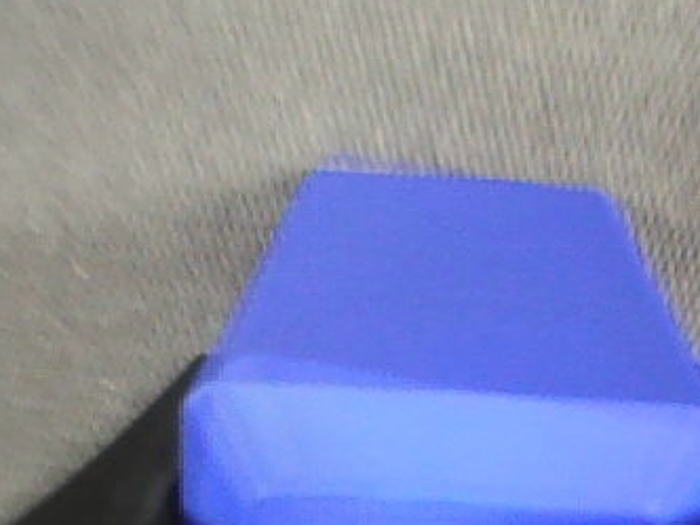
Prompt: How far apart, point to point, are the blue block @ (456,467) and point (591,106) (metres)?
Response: About 0.084 m.

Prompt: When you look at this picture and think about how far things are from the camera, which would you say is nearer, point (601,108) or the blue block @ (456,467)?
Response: The blue block @ (456,467).

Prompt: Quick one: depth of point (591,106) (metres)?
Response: About 0.154 m.

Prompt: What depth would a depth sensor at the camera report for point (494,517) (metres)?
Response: About 0.085 m.

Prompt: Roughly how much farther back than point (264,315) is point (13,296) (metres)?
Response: About 0.074 m.

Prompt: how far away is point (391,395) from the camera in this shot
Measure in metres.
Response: About 0.086 m.

